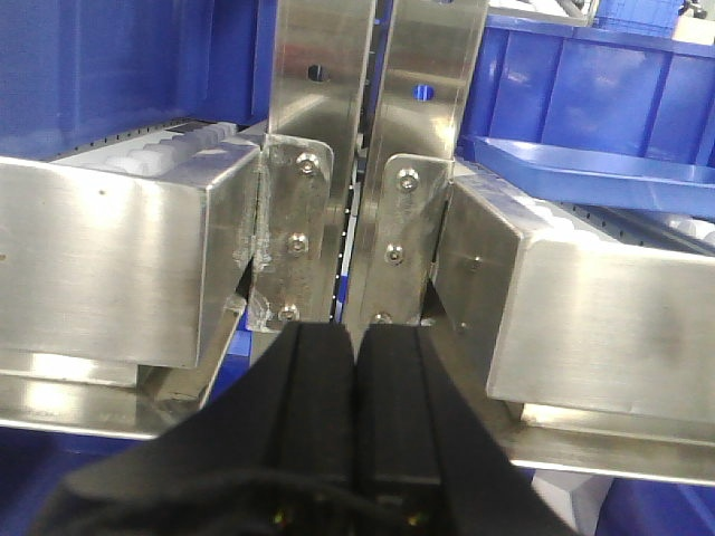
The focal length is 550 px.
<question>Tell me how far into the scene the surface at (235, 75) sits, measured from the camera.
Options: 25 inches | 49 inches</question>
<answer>25 inches</answer>
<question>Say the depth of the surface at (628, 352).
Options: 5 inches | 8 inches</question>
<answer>8 inches</answer>
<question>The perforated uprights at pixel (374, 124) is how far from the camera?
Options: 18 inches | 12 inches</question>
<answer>12 inches</answer>
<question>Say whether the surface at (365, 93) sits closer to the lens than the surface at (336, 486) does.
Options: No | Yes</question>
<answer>No</answer>
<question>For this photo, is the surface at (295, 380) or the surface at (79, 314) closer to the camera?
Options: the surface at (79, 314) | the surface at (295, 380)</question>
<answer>the surface at (295, 380)</answer>
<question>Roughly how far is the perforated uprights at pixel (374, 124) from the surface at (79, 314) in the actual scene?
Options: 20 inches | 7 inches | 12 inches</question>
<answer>7 inches</answer>
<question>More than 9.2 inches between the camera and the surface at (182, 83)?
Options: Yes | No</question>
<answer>Yes</answer>
